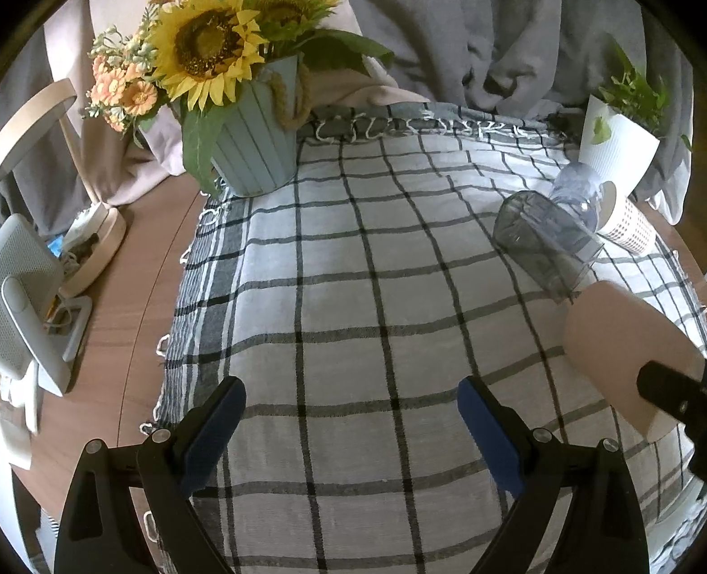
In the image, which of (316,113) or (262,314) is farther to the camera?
(316,113)

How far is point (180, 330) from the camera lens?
210 mm

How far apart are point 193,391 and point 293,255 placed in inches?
5.76

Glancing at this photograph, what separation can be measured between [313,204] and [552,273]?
24.7cm

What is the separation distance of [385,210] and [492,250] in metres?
0.114

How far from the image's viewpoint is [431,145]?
363 millimetres

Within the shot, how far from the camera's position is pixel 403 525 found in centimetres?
11.8

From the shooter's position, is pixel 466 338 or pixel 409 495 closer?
pixel 409 495

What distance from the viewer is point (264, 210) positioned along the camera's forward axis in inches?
11.49

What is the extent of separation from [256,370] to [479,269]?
7.83 inches

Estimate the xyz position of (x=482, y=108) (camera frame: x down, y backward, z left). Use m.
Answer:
(-0.325, -0.383, -0.231)

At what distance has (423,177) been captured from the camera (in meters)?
0.313

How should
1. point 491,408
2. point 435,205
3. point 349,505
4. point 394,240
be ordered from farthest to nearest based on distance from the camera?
point 435,205 > point 394,240 > point 349,505 > point 491,408

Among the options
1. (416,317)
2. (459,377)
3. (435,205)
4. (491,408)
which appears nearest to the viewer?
(491,408)

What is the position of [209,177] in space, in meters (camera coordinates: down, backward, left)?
(-0.094, -0.197, 0.120)

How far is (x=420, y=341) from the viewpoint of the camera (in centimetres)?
19.0

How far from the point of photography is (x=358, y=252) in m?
0.244

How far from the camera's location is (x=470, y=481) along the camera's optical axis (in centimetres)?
12.9

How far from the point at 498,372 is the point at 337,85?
443 mm

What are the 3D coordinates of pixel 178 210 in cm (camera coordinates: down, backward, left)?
(-11.6, -33.6, 25.4)

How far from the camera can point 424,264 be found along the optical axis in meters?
0.231

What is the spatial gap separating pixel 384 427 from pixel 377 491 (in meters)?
0.042

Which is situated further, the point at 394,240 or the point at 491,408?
the point at 394,240
